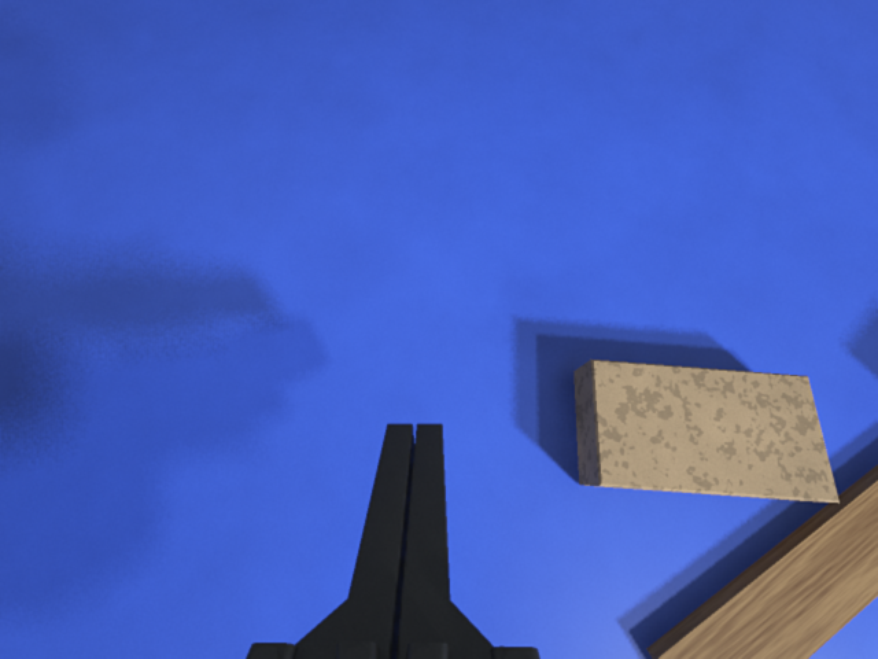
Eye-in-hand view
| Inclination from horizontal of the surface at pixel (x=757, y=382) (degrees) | 0 |
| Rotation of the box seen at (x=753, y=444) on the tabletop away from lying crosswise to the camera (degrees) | 4 |
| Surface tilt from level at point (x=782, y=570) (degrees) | 1 |
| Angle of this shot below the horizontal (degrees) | 70 |
